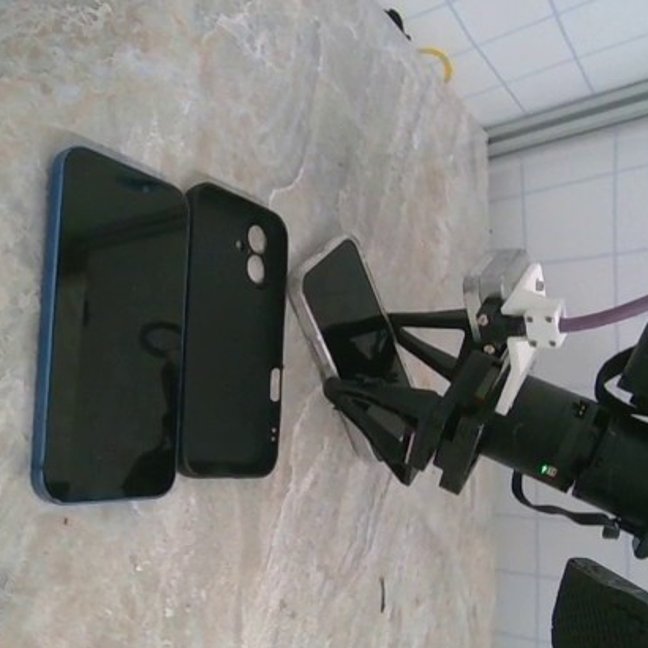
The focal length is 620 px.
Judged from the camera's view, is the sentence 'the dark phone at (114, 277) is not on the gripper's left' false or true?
false
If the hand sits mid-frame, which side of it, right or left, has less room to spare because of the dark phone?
left
